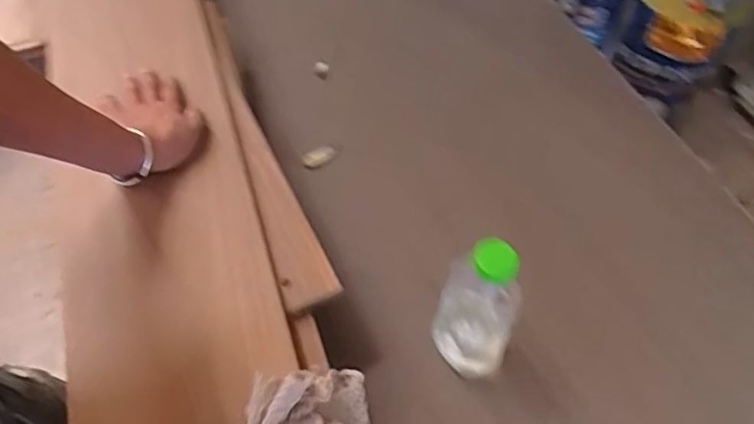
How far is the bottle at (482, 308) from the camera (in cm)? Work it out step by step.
Edges: (501, 238), (459, 374)
Physical size ≈ 15.1 cm
Size in the image = √((501 - 459)² + (374 - 238)²) = 142 px
Focal length ≈ 600 px
Depth = focal length × physical size / size in the image = 600 × 15.1 / 142 = 63.8 cm
